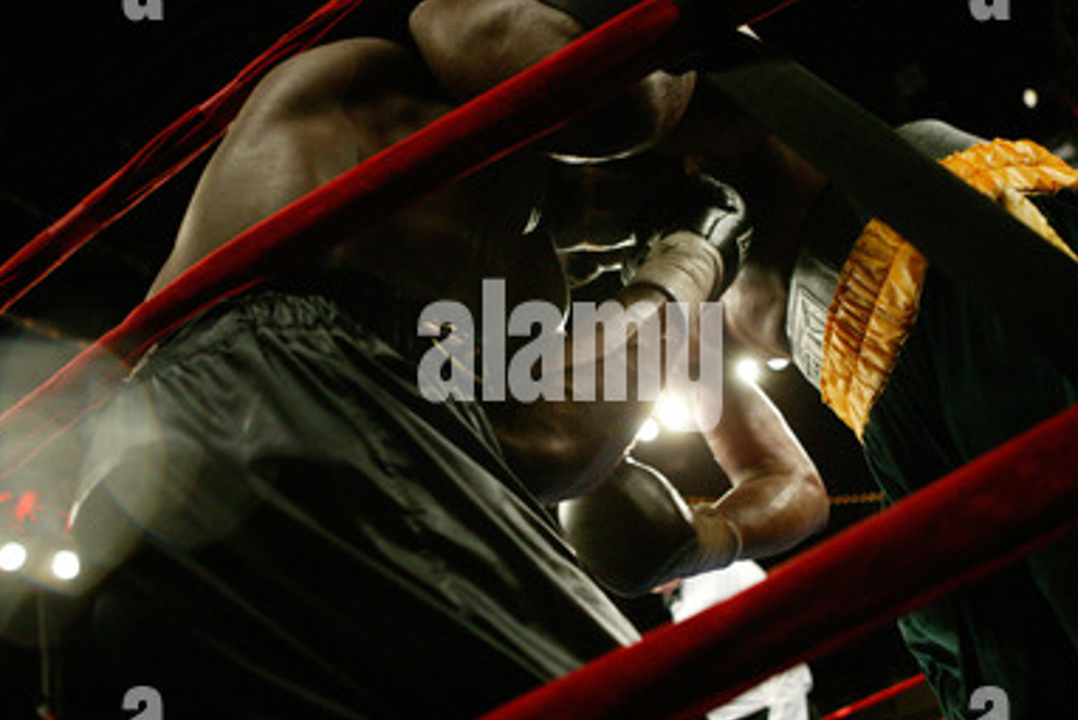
For the black boxing shorts and the spot at pixel (x=1051, y=653), which is farther from the camera? the spot at pixel (x=1051, y=653)
Can you tell how far the boxing glove at (x=644, y=532) is from the camera? Answer in centimeters. ~136.1 cm
How far does the camera sit from the spot at pixel (x=879, y=156)? Answer in centimeters. ~79.0 cm
Please report the distance between the lens and the spot at pixel (x=421, y=343). Answer in centimeters. ~107.3 cm
What's the range from the camera to the spot at pixel (x=503, y=656)? Answer in centimeters. ~84.5 cm
how far is the black boxing shorts at (x=328, y=552) from the boxing glove at (x=644, y=532) in real life
Answer in centimeters. ~60.3 cm
